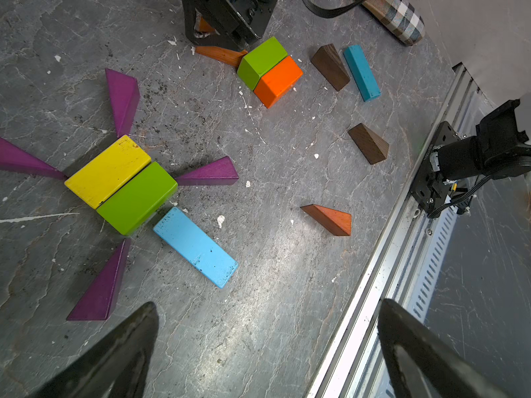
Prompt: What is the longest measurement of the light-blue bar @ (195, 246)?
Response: 8.5 centimetres.

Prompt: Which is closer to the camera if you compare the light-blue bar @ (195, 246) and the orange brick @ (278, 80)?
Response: The light-blue bar.

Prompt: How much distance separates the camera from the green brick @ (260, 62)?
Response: 27.1 centimetres.

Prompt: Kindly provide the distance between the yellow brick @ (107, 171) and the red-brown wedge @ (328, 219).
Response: 23.1 centimetres.

